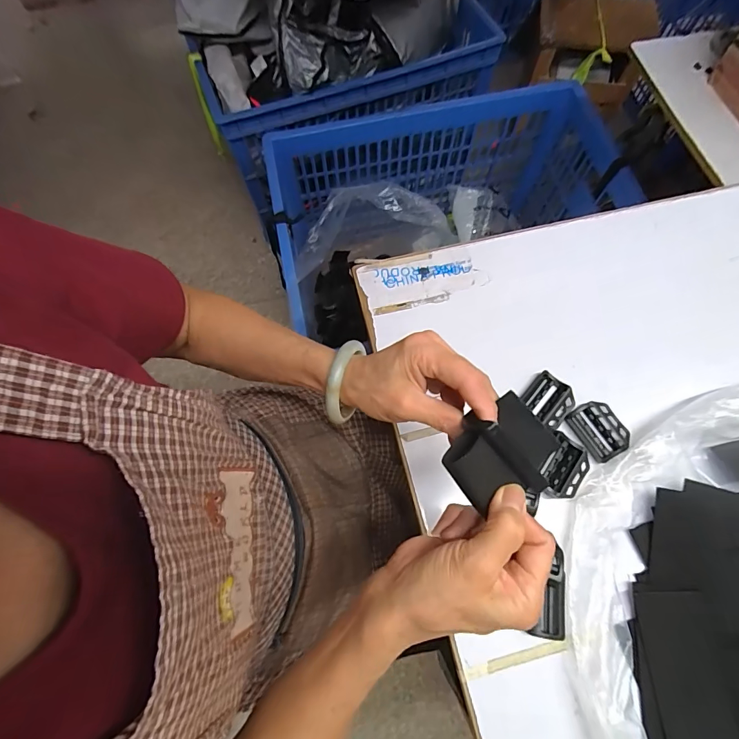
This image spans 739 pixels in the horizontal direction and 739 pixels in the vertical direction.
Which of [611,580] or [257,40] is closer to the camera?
[611,580]

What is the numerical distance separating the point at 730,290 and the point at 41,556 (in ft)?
2.269

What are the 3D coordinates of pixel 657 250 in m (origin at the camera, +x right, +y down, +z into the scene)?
(0.359, -0.148, 0.487)

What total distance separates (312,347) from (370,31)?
1.057 meters

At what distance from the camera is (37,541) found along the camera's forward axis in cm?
16.9

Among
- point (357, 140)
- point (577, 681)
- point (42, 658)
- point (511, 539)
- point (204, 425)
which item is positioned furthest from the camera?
point (357, 140)

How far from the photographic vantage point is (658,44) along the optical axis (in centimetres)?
73.4

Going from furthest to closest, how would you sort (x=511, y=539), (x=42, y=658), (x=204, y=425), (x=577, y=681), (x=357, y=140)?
(x=357, y=140)
(x=577, y=681)
(x=204, y=425)
(x=511, y=539)
(x=42, y=658)

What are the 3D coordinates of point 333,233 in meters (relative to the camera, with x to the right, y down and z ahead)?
(-0.080, -0.300, 0.859)

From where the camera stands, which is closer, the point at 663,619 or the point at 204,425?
the point at 204,425

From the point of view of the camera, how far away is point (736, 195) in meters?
0.525

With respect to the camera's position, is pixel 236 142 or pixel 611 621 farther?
pixel 236 142

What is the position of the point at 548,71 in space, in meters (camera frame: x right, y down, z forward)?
(0.549, -0.915, 1.200)

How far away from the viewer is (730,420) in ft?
1.296

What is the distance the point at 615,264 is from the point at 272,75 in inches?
38.94

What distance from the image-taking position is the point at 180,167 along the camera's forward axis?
5.281 ft

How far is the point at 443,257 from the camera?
508 millimetres

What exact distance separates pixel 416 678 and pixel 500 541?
1015 mm

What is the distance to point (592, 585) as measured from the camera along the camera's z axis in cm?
37.4

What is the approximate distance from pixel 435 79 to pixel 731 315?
0.968 meters

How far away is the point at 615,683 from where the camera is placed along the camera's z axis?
12.93 inches

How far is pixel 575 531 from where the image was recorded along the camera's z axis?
386 millimetres

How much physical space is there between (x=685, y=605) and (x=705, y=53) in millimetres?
932
